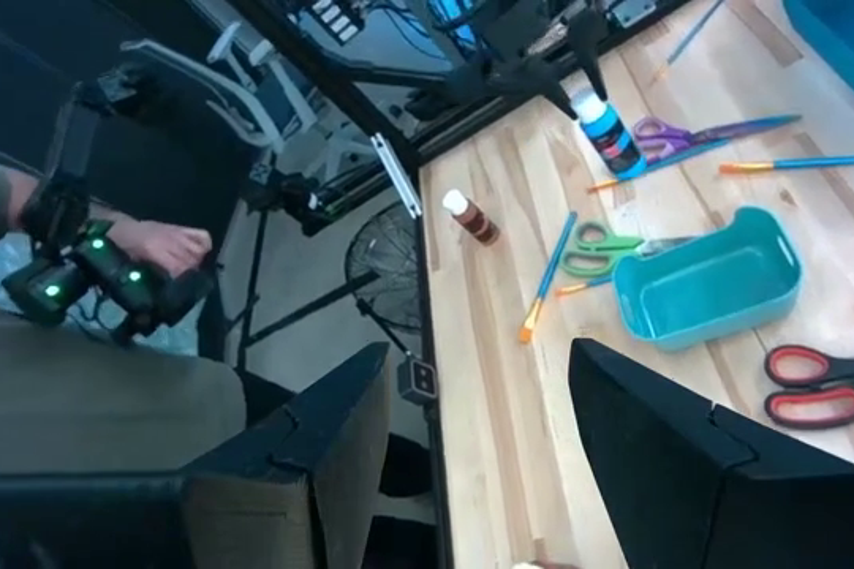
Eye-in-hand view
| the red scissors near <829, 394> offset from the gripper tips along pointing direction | 26.3 cm. |
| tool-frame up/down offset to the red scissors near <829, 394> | Down by 18.0 cm. |
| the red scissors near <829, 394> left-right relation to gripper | Right. |
